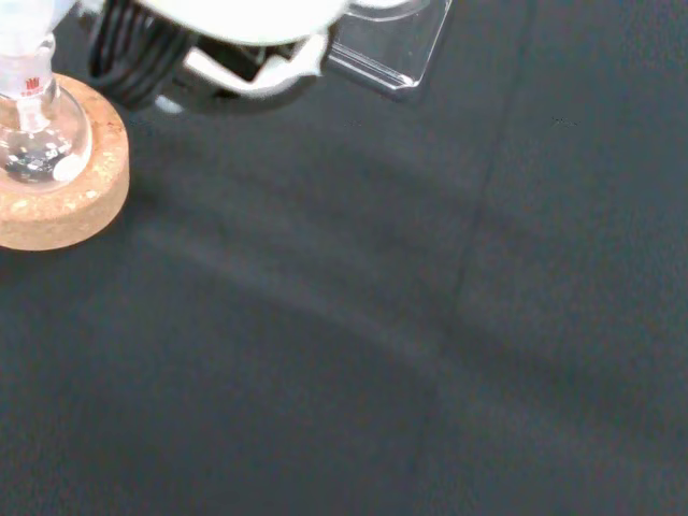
Query: Between the spot at pixel (130,386) and the flask seen at (32,130), what's the distance (centimeters)? A rough figure will do. Don't use digits.
Result: Eleven centimetres.
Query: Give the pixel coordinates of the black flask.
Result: Not in frame.
Query: the depth at the spot at pixel (664,283) (centimeters)? A rough figure will do. Don't use digits.
Result: Forty centimetres.
Query: depth of the spot at pixel (431,424)
(Unit: centimeters) A rough figure will do. Don't use digits.
Result: Thirty-one centimetres.
